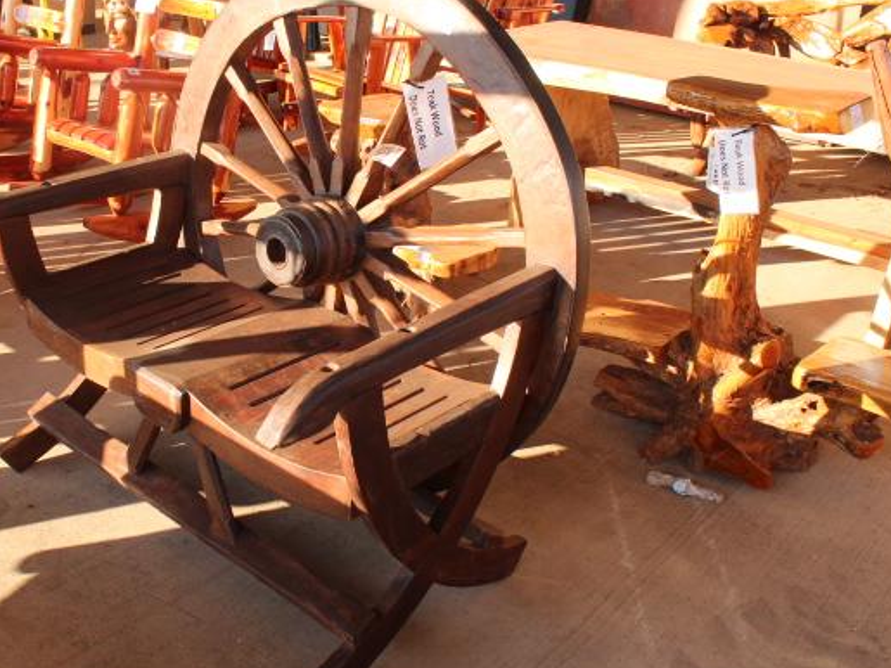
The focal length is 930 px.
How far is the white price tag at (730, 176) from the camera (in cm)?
230.7
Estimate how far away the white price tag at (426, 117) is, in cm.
207.2
